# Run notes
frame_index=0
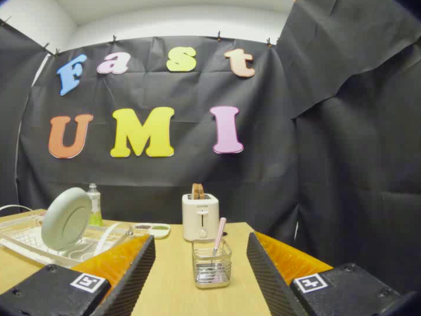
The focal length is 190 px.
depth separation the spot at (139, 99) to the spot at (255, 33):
21 centimeters
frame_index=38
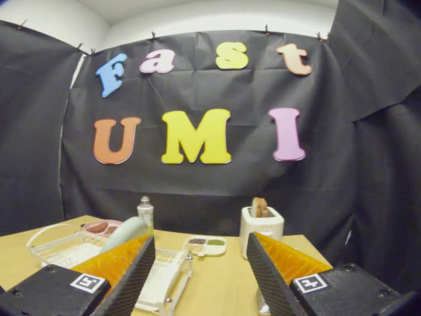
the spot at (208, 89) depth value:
95 centimeters
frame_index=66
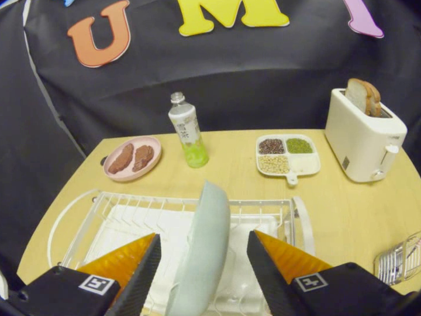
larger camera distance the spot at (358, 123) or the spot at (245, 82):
the spot at (245, 82)
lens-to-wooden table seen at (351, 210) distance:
30 centimeters
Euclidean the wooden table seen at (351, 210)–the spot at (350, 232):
6 centimeters
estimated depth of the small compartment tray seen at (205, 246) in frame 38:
61 centimeters
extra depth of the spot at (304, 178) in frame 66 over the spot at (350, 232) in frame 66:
14 centimeters
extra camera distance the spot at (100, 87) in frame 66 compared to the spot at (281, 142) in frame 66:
11 centimeters
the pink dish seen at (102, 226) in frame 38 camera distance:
68 centimeters
